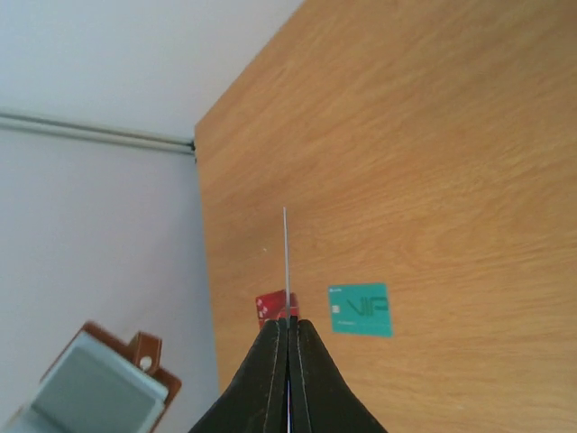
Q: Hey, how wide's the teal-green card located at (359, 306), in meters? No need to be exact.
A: 0.05 meters
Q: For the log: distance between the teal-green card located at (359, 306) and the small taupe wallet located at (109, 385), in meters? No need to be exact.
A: 0.25 meters
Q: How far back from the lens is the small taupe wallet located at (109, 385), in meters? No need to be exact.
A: 0.28 meters
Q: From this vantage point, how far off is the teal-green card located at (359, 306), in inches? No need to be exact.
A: 15 inches
